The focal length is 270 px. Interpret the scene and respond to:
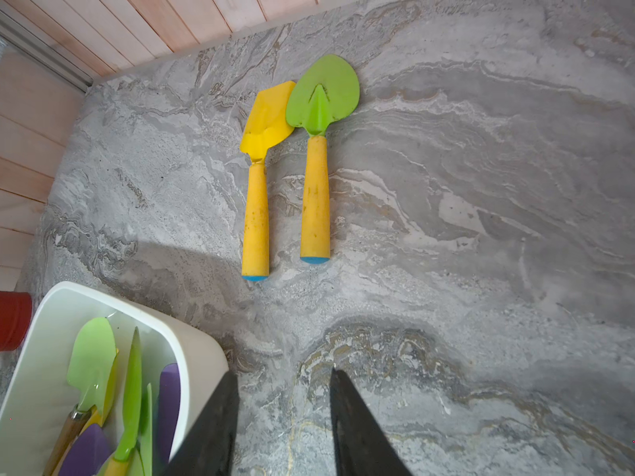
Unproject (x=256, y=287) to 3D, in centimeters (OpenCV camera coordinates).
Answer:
(-5.9, 4.4, 25.1)

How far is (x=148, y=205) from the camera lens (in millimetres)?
337

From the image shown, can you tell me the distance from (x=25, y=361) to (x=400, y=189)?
40.7 cm

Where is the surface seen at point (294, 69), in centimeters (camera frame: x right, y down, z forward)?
(-2.8, -17.7, 29.6)

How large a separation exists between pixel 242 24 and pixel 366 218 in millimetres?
345

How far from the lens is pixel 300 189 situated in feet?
0.847

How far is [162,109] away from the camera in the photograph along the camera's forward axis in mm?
375

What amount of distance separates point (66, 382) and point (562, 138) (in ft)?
1.685

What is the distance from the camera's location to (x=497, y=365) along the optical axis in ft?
0.591

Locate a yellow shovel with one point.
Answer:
(256, 197)

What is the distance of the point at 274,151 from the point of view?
28.1 cm

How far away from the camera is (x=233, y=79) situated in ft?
1.081

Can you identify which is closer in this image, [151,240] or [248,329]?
[248,329]

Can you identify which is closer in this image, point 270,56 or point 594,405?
point 594,405

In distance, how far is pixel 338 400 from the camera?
0.083 m

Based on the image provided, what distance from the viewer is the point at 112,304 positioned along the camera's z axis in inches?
8.40

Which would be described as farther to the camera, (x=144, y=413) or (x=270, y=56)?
(x=270, y=56)

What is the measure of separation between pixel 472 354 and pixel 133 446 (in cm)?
28.8
